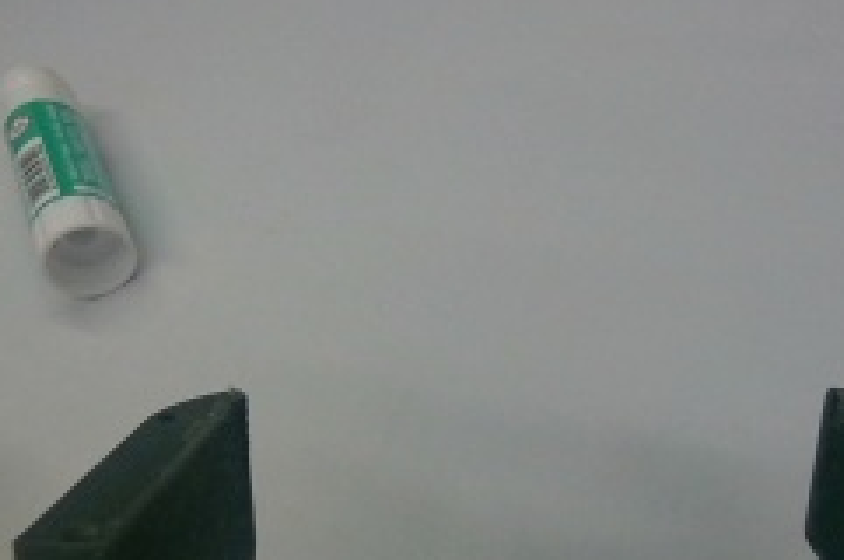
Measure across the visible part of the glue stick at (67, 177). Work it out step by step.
Real size ≈ 2.4 cm
Edge pixels: (22, 195), (100, 164)
Size in the image = sqrt((100 - 22)^2 + (195 - 164)^2) = 84 px
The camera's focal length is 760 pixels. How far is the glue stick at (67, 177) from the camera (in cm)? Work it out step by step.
Depth = focal length * real size / size in the image = 760 * 2.4 / 84 = 21.7 cm
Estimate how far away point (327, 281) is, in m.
0.208
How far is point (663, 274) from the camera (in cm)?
19.0
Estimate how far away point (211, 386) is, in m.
0.194
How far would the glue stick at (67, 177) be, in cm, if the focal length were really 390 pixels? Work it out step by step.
Depth = focal length * real size / size in the image = 390 * 2.4 / 84 = 11.1 cm
